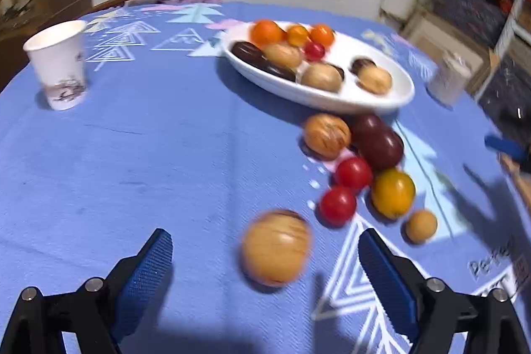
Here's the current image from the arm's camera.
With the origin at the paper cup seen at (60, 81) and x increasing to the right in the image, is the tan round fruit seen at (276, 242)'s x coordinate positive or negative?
positive
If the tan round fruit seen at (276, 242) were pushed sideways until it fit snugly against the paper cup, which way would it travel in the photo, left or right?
left
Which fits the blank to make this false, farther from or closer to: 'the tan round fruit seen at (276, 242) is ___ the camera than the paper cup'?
farther from
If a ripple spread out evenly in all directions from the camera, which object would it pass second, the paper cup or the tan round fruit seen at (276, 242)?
the paper cup
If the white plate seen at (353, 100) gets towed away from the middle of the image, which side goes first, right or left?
right
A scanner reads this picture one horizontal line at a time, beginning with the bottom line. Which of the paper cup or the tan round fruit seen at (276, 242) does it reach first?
the tan round fruit
